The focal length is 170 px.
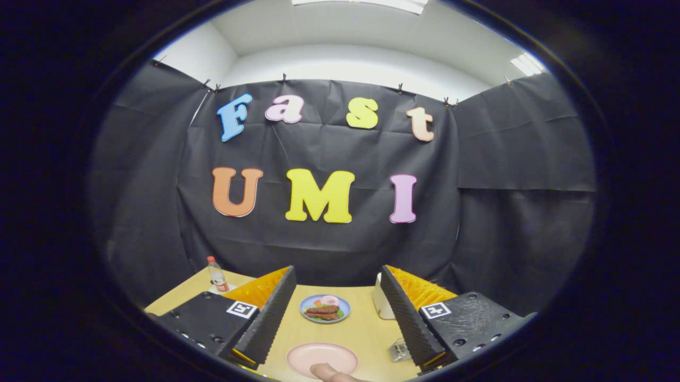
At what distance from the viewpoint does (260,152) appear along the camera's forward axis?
33.25 inches

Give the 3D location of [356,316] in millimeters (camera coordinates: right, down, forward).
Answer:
(48, 552, 506)

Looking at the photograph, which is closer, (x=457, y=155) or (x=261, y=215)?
(x=261, y=215)

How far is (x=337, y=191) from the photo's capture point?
884 millimetres

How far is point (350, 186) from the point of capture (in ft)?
2.94

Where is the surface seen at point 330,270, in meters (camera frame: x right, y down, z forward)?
(-0.078, 0.470, 0.838)

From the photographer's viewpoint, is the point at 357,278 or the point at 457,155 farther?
the point at 457,155

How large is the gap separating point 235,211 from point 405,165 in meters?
1.01

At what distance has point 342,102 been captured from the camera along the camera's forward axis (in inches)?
35.47

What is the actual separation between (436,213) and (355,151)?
63.8 cm

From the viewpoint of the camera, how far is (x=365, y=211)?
0.89m

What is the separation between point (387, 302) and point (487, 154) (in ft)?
3.33

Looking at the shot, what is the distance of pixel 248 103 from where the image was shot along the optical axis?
83.4cm

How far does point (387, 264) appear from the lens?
88.5 centimetres

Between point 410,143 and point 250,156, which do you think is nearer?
point 250,156

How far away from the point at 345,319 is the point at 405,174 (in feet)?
2.91

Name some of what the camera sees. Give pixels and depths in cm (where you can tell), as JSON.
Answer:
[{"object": "wooden table", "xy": [366, 331]}, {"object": "pink plate", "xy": [322, 356]}, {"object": "white container", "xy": [382, 305], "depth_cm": 49.9}, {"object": "red label", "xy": [222, 287], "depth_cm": 44.3}]

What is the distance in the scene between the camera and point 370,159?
3.007 ft
